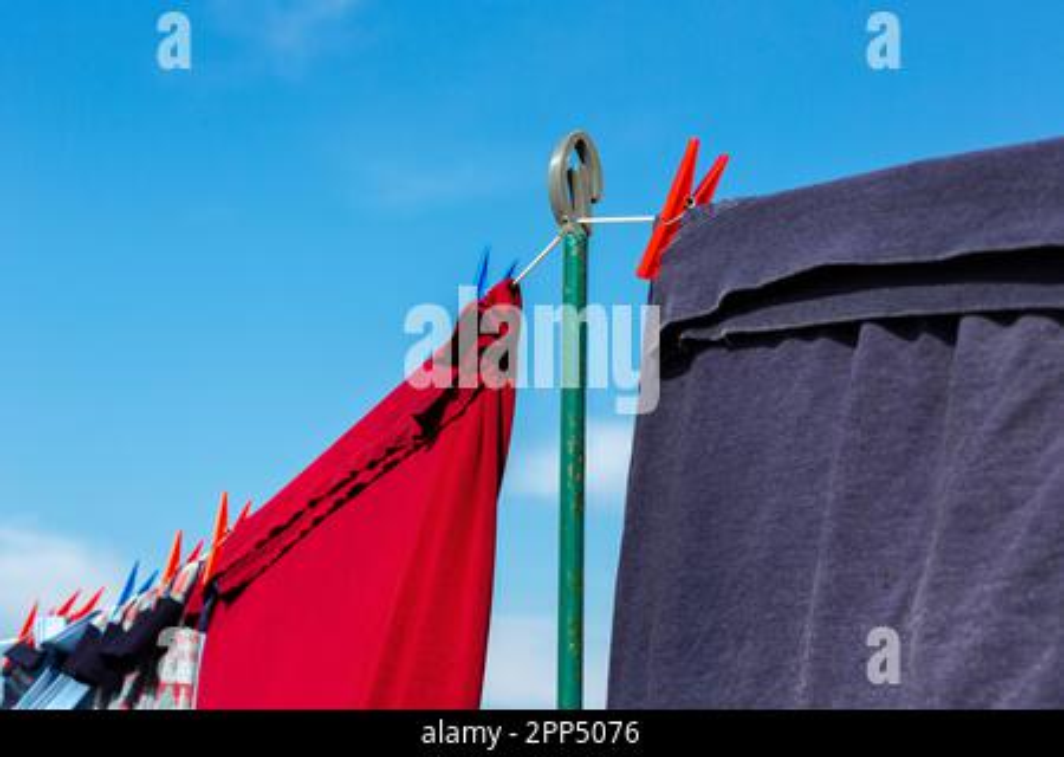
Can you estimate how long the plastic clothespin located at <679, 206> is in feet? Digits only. 0.3
